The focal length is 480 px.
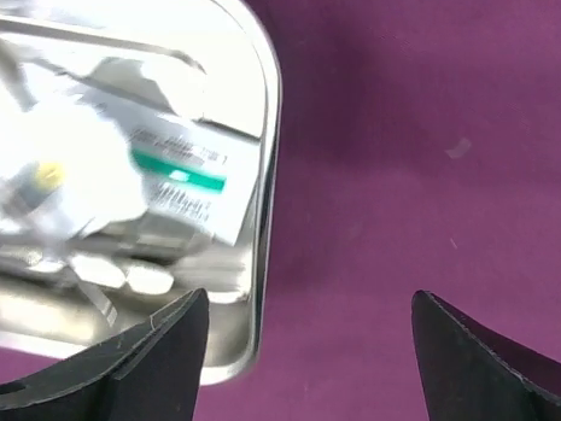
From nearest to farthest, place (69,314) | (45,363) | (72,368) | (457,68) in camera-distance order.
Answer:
(72,368) → (457,68) → (69,314) → (45,363)

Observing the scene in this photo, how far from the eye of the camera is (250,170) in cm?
18.0

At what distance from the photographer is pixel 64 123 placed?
0.181 m

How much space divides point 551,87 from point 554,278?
0.082m

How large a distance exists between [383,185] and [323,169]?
23 mm

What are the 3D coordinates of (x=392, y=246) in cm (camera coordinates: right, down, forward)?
(4.6, 1.5, 19.2)

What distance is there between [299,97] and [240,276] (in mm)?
85

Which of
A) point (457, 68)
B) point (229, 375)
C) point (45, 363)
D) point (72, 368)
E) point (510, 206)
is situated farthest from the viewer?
point (45, 363)

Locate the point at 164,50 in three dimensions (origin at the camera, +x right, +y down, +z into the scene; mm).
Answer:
(-38, -53, 164)

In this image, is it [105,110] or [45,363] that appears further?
[45,363]

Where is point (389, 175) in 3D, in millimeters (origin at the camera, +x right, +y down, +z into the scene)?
(40, -13, 175)

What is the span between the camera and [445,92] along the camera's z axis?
0.509ft

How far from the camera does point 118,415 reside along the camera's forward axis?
0.081 m

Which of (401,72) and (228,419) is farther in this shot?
(228,419)

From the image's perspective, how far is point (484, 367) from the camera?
83 mm

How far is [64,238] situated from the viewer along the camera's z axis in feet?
0.704

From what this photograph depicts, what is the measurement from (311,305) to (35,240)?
12.8 centimetres

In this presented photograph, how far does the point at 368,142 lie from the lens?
0.170m

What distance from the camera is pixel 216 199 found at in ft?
0.621

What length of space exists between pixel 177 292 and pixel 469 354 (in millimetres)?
151

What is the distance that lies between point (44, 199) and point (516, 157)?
186 millimetres

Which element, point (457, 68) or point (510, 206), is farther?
point (510, 206)

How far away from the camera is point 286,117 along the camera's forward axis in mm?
170
